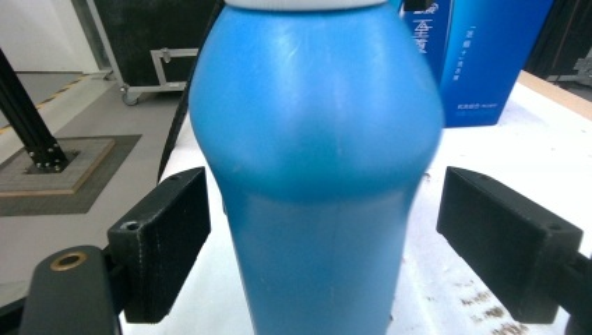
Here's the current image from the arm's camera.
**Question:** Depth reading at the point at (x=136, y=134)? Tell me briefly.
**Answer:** Somewhere near 66 in.

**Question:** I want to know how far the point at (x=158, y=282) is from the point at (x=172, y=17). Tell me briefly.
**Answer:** I'd say 77 in.

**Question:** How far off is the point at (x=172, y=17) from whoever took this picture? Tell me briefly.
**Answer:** About 67 in.

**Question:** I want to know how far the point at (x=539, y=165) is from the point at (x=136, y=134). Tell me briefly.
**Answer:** Close to 70 in.

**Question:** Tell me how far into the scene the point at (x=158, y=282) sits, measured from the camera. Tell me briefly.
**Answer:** Approximately 3 in.

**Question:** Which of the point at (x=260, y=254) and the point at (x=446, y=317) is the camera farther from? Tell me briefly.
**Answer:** The point at (x=446, y=317) is deeper.

